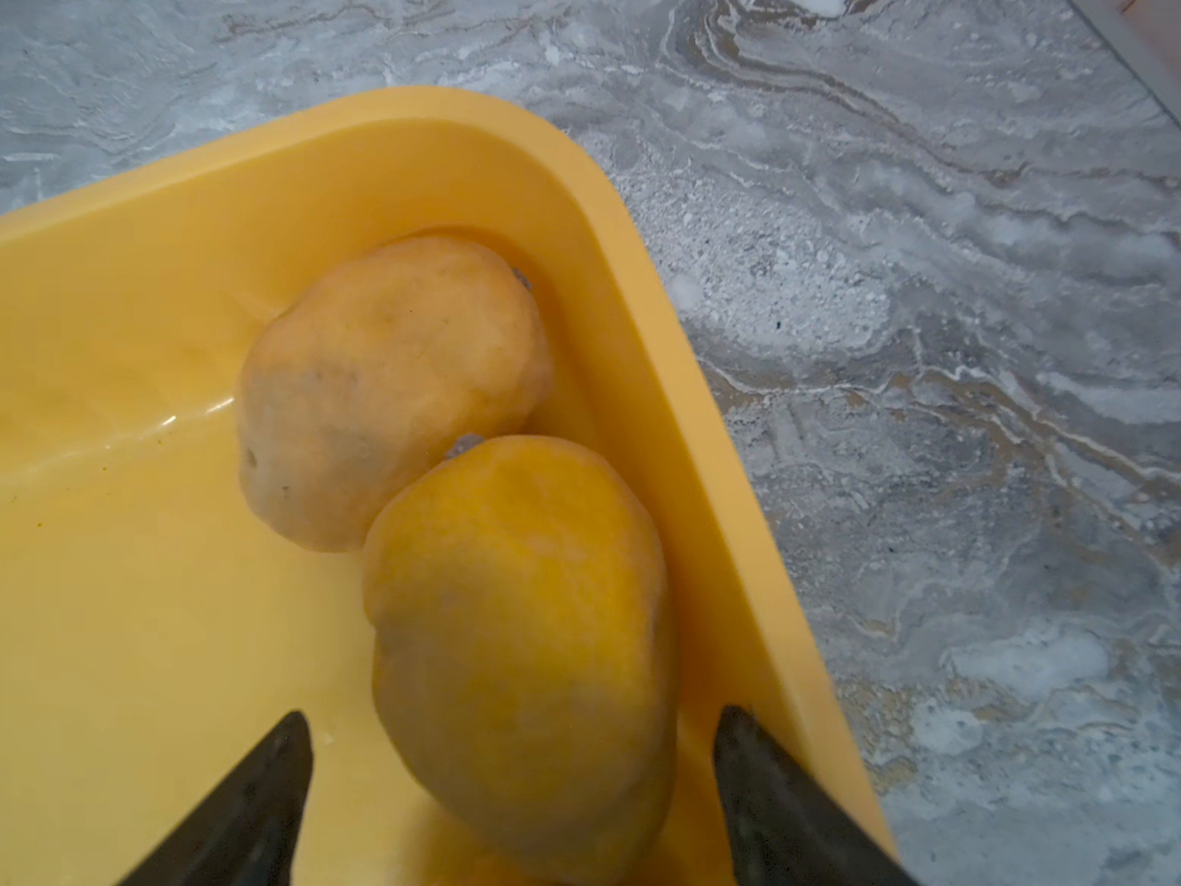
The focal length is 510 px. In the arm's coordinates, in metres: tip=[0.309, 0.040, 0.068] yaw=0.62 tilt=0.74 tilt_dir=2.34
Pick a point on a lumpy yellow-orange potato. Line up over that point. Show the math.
Lumpy yellow-orange potato: at (511, 599)
Spot straight below the gripper: (520, 740)
Gap right in the image ≈ 0.000 m
Gap up in the image ≈ 0.024 m
Image right, in the arm's axes = (cos(yaw), sin(yaw)) = (cos(0.62), sin(0.62)) = (0.814, 0.581)
Image up, in the arm's axes = (-sin(yaw), cos(yaw)) = (-0.581, 0.814)
Move = gap right * image right + gap up * image up = 0.000 * (0.814, 0.581) + 0.024 * (-0.581, 0.814) = (-0.014, 0.020) m
Target = tip + move = (0.309, 0.040) + (-0.014, 0.020) = (0.295, 0.060) m
Length of the move = sqrt((-0.014)^2 + 0.020^2) = 0.024 m
Lined up before moving (within 0.02 m)? 0.024 >= 0.02, so no
